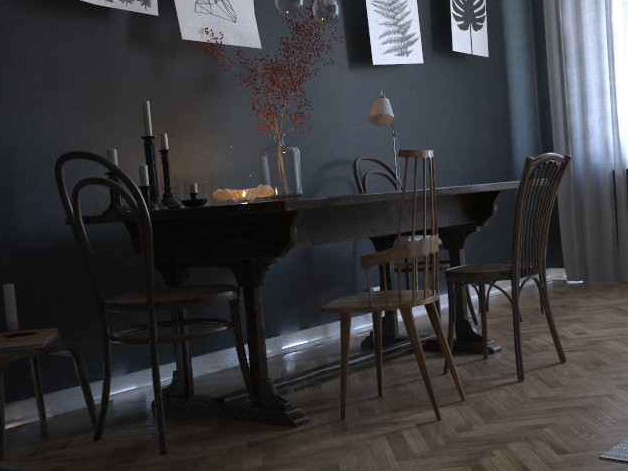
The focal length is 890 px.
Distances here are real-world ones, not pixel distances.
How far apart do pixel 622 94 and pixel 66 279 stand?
150 inches

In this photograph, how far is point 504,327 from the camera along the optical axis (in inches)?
172

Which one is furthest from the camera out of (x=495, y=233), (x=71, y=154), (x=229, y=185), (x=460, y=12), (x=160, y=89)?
(x=495, y=233)

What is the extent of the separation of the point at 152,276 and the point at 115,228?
3.24 ft

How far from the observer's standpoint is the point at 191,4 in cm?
381

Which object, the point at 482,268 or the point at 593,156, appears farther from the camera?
the point at 593,156

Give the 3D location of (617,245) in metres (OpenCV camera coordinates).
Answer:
(2.01, 0.07, 5.75)

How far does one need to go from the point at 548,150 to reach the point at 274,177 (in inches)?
116

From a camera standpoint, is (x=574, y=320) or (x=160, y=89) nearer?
(x=160, y=89)

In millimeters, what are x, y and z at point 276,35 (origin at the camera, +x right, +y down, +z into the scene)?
(-179, -967, 4315)

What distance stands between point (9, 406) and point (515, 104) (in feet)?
13.0

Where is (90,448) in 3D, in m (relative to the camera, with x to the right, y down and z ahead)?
(-0.70, 0.67, 2.83)

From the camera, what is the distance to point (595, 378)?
3.10 meters

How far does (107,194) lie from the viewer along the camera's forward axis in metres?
3.59

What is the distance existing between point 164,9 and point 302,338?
5.43 feet

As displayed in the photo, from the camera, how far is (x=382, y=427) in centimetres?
273

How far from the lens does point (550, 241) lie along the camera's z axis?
623 cm

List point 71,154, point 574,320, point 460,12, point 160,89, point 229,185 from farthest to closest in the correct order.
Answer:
point 460,12
point 574,320
point 229,185
point 160,89
point 71,154

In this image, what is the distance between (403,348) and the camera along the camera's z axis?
3.81 meters

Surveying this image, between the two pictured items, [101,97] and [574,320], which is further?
[574,320]

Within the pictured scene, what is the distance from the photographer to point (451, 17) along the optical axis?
5.24m

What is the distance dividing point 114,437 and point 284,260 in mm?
1555

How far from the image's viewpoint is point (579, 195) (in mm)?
5906
